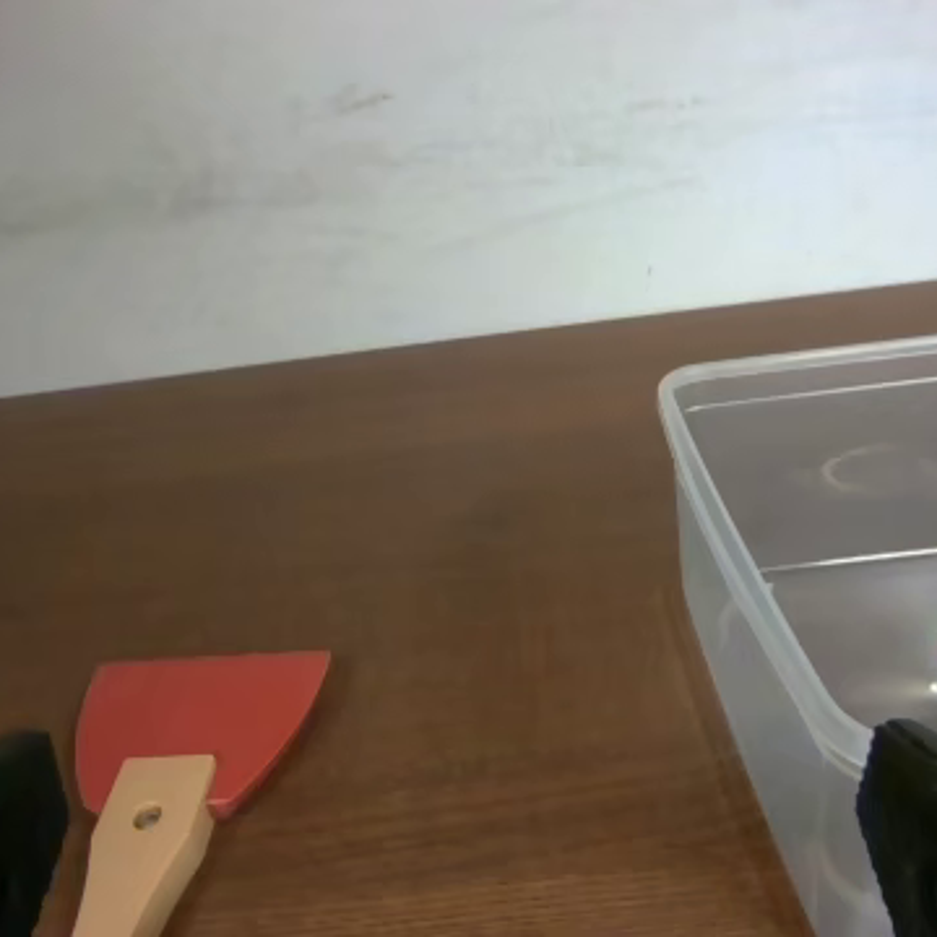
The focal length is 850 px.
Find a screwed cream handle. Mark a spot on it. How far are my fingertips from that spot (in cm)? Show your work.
Where the fingertips would meet: at (461, 770), depth ≈ 9.5 cm
Screwed cream handle: at (149, 836), depth ≈ 26.9 cm
Ahead = object depth - fingertip depth = 26.9 - 9.5 = 17.4 cm
Right of the fingertips ≈ -10.2 cm
Down from the fingertips ≈ 8.3 cm
Distance = √(ahead² + right² + down²) = √(17.4² + (-10.2)² + 8.3²) = 21.8 cm
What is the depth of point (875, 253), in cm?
60.1
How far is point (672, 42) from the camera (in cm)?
52.9
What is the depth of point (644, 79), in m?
0.538
